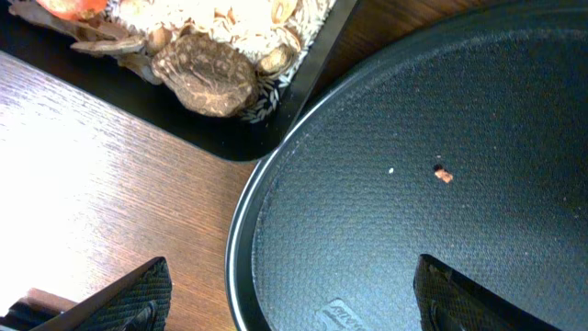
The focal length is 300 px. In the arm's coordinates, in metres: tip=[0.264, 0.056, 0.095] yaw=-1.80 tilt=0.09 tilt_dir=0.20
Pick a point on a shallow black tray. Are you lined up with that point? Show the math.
Shallow black tray: pixel (303, 83)
Where the gripper would land: (297, 163)
Gap right in the picture ≈ 0.003 m
Gap up in the picture ≈ 0.050 m
Picture right, in the arm's axes = (cos(yaw), sin(yaw)) = (cos(-1.80), sin(-1.80)) = (-0.227, -0.974)
Picture up, in the arm's axes = (-sin(yaw), cos(yaw)) = (0.974, -0.227)
Move = gap right × picture right + gap up × picture up = 0.003 × (-0.227, -0.974) + 0.050 × (0.974, -0.227) = (0.048, -0.014) m
Target = tip + move = (0.264, 0.056) + (0.048, -0.014) = (0.312, 0.042) m
Distance to move = √(0.048² + (-0.014)²) = 0.050 m
Lined up (within 0.02 m)? 0.050 ≥ 0.02, so no
